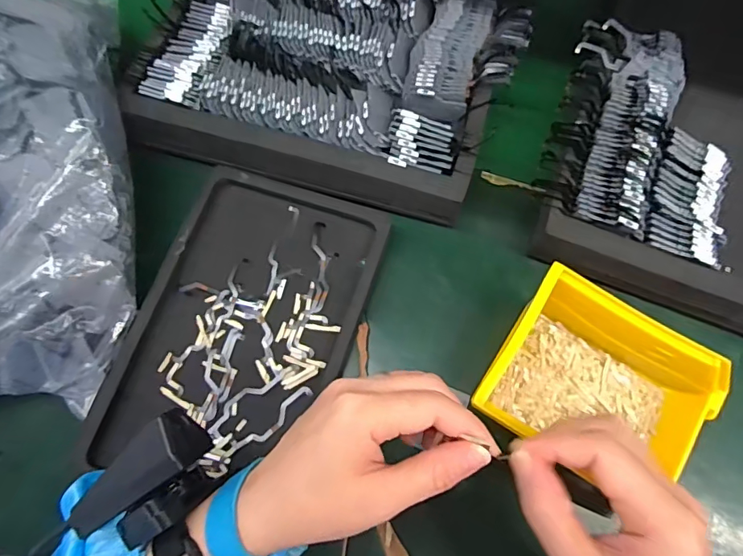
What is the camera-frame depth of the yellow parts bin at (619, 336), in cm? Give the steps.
Edges: (509, 333), (697, 439)
Real span parallel to the image plane ≈ 14.4 cm
Apparent span = √((697 − 509)² + (439 − 333)²) = 216 px
Focal length ≈ 480 px
Depth = focal length × real span / apparent span = 480 × 14.4 / 216 = 32.0 cm
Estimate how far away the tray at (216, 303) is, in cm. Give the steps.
Edges: (247, 172), (98, 468)
Real span parallel to the image plane ≈ 25.1 cm
Apparent span = √((247 − 98)² + (468 − 172)²) = 331 px
Depth = focal length × real span / apparent span = 480 × 25.1 / 331 = 36.4 cm
